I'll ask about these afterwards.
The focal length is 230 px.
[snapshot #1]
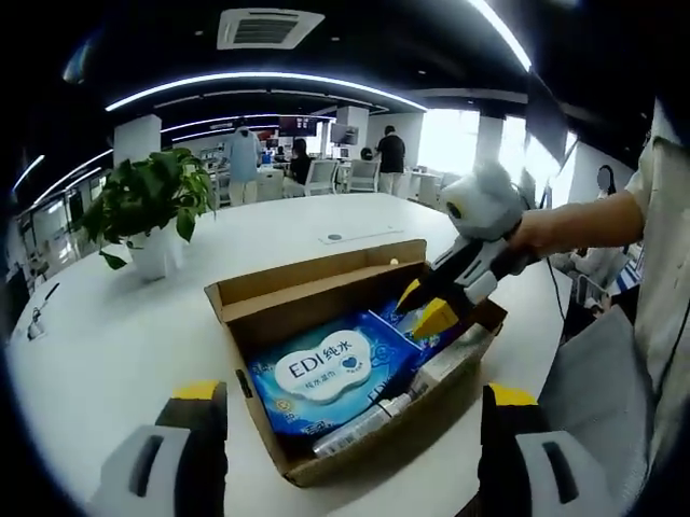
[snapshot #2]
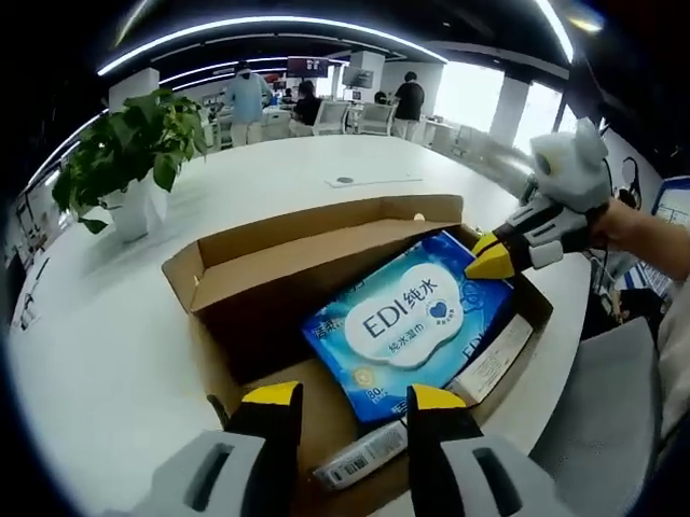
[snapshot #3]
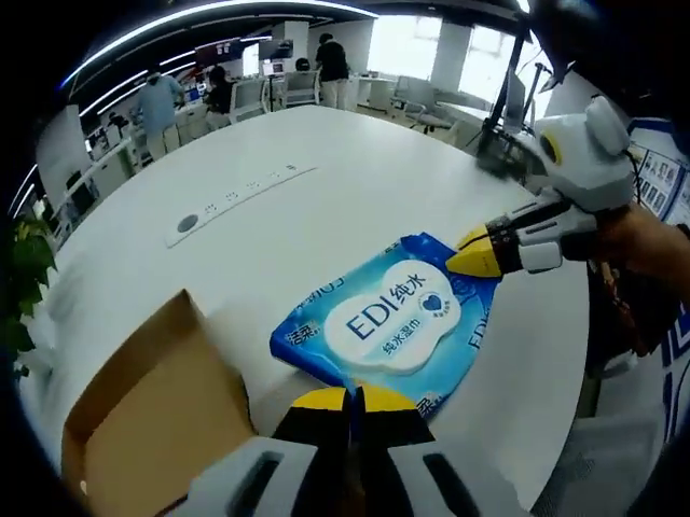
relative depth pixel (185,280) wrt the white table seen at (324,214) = -7.8 cm.
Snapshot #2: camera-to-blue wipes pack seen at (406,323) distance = 17.6 cm.
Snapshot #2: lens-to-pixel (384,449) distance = 13.2 cm.
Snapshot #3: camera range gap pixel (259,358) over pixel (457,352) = 4.1 cm.
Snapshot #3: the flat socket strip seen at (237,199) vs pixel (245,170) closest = The flat socket strip seen at (237,199).
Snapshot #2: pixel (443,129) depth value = 345.3 cm.
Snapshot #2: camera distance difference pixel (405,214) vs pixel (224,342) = 18.1 cm.
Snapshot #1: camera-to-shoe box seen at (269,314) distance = 22.0 cm.
